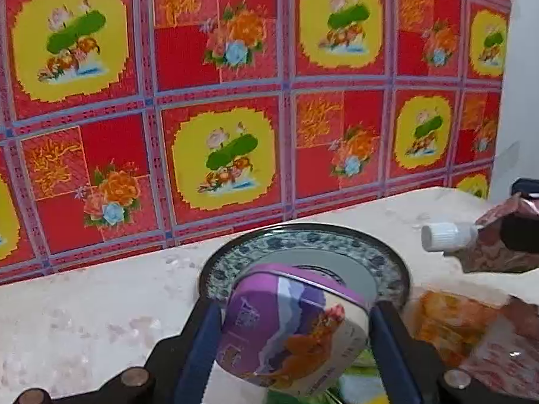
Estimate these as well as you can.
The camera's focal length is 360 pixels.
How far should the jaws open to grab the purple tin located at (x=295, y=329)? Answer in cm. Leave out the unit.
4.6

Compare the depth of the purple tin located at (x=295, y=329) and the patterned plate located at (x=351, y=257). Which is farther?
patterned plate

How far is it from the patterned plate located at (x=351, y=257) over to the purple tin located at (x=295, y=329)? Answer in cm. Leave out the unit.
24.0

